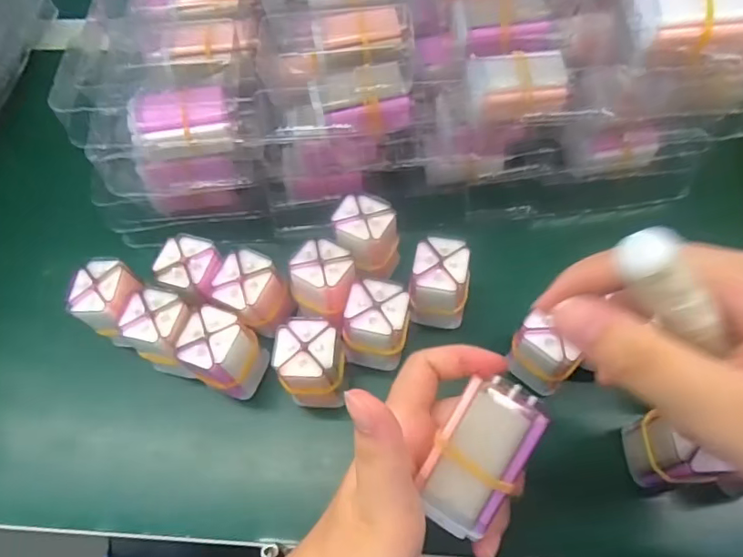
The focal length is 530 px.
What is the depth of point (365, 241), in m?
0.319
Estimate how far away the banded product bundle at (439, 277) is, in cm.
32.5
